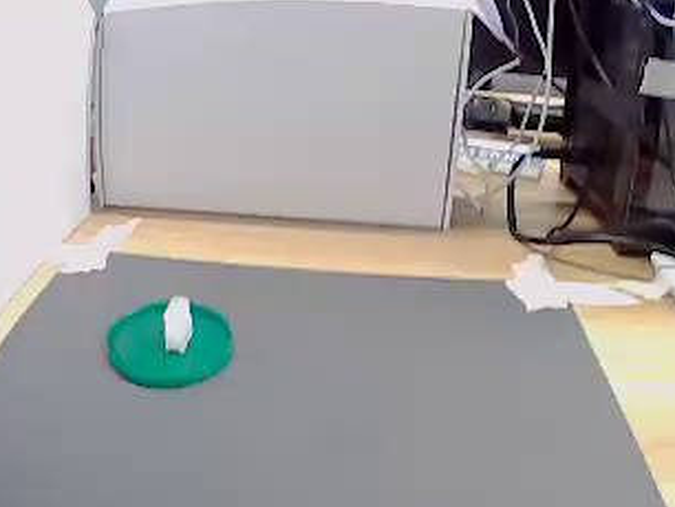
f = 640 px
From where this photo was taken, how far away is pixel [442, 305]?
About 412 mm
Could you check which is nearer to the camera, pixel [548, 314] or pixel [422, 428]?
Pixel [422, 428]
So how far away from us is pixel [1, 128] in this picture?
About 350 mm
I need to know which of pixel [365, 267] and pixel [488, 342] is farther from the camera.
Pixel [365, 267]
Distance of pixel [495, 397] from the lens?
About 317 mm
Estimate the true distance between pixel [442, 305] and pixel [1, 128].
About 354 mm
